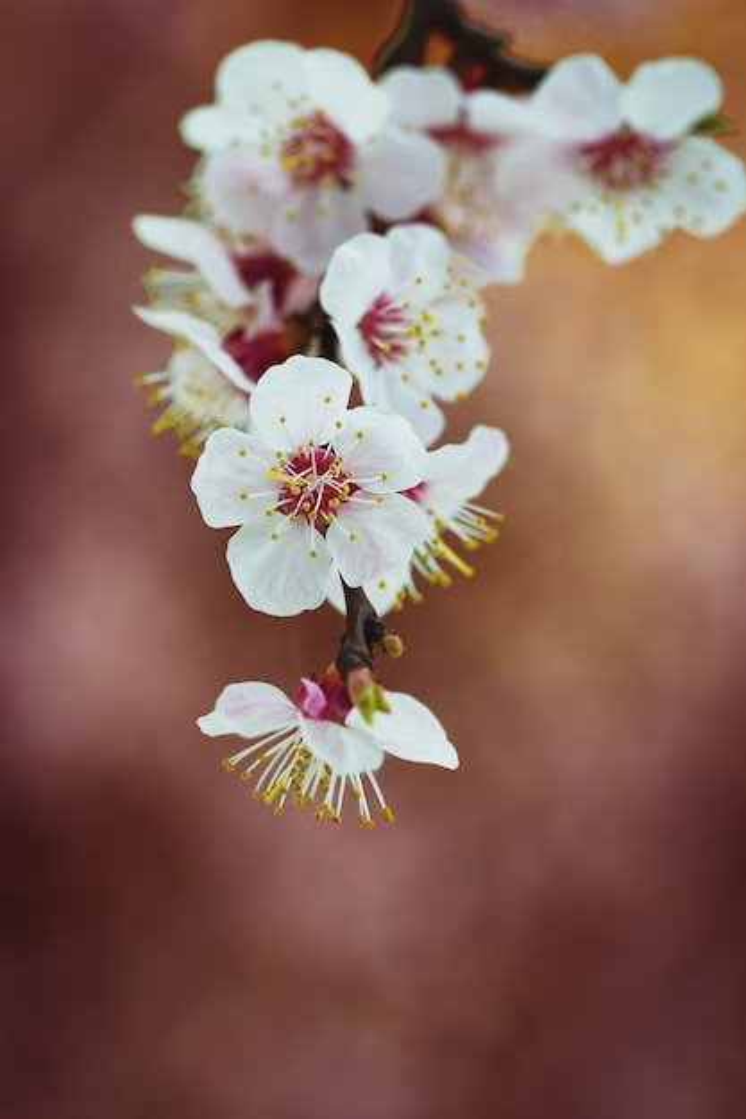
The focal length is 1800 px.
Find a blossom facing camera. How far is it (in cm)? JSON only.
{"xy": [305, 152], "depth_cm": 18.9}
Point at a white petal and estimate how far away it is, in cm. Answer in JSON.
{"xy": [199, 340], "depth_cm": 17.0}
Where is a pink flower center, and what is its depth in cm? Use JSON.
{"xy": [623, 159], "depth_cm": 19.9}
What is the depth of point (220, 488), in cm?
15.5
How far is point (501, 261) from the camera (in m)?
0.200
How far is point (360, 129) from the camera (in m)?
0.185
